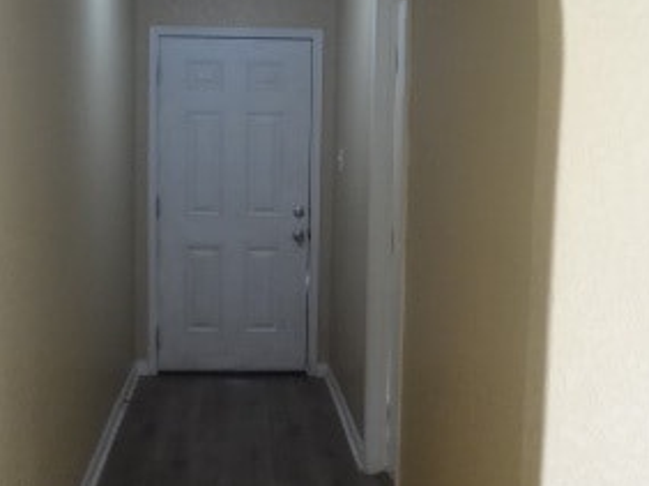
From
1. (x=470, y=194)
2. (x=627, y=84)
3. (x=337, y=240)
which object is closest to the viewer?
(x=627, y=84)

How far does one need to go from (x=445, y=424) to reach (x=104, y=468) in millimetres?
2090

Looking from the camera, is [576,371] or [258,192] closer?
[576,371]

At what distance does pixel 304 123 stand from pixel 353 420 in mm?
1856

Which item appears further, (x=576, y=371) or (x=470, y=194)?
(x=470, y=194)

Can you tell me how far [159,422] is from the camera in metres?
5.05

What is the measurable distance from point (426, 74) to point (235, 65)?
292 cm

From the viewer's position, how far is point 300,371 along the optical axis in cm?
609

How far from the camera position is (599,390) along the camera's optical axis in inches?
66.4

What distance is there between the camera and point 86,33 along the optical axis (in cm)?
393

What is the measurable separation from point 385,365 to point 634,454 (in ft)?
8.56

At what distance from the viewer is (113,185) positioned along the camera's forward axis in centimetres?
485

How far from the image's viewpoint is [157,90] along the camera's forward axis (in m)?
5.82

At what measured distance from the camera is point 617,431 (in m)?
1.70

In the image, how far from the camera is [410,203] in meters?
3.29

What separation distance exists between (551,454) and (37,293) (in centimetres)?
176

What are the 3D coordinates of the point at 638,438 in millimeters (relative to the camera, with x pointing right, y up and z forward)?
(495, -309, 1708)

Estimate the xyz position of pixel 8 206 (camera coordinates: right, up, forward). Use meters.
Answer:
(-0.77, 0.09, 2.59)

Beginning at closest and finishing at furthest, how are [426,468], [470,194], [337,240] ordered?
1. [470,194]
2. [426,468]
3. [337,240]

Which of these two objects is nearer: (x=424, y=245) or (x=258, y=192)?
(x=424, y=245)

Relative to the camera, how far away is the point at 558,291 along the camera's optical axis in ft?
5.43

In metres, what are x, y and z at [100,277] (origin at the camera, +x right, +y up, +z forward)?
(-0.92, -0.14, 4.37)

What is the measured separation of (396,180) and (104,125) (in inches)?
49.7
